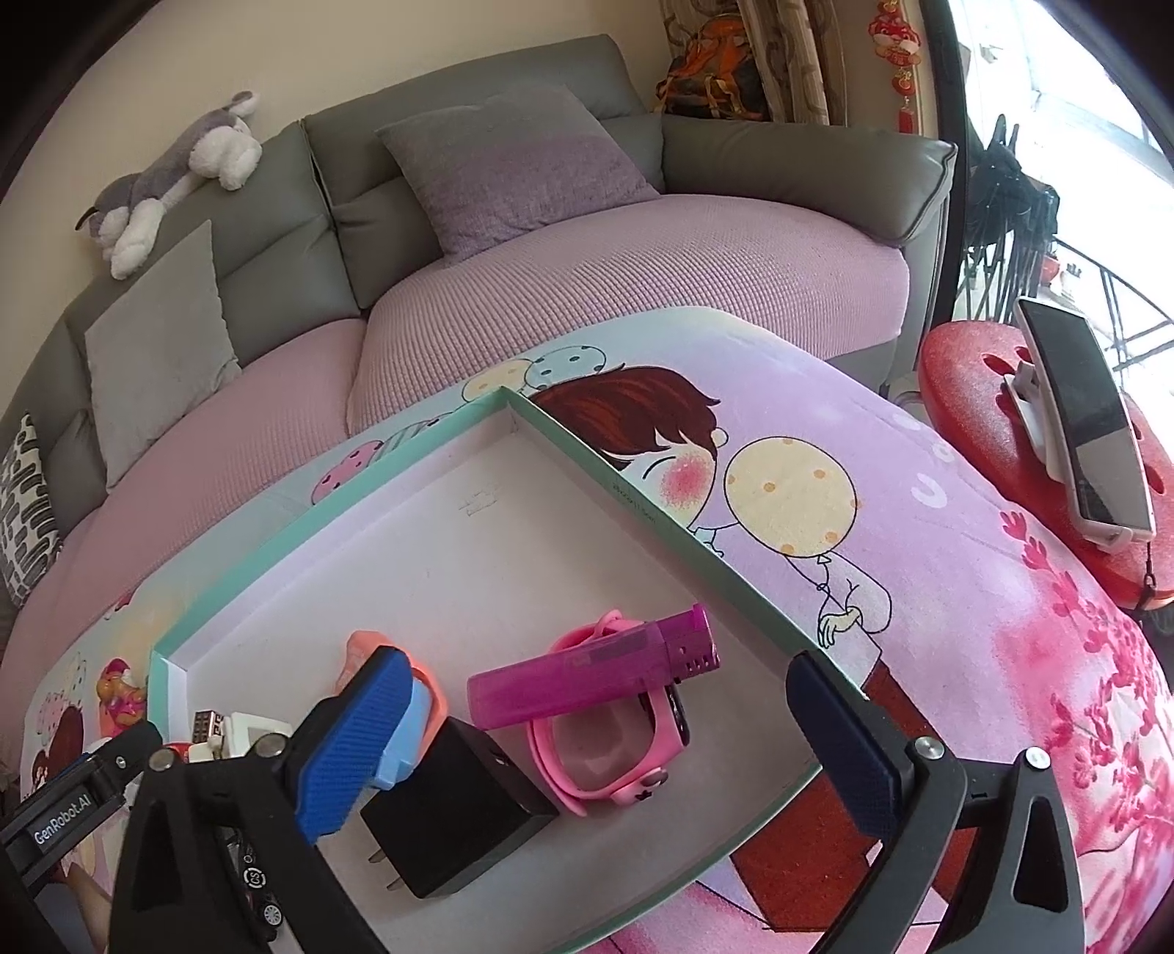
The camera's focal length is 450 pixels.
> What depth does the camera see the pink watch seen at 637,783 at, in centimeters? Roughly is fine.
11 cm
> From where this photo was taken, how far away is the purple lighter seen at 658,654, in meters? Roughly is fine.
0.12 m
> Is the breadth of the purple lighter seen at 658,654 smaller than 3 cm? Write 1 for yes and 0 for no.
1
